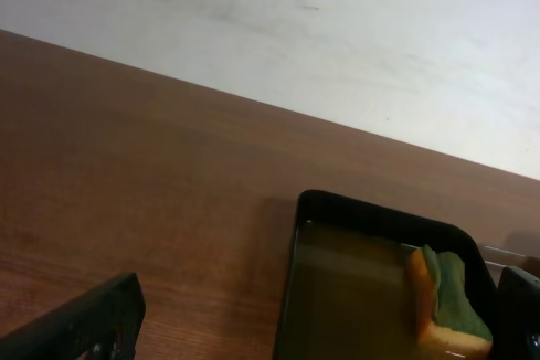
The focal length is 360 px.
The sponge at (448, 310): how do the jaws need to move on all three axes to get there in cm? Right by 10.5 cm, down by 17.0 cm, forward by 14.2 cm
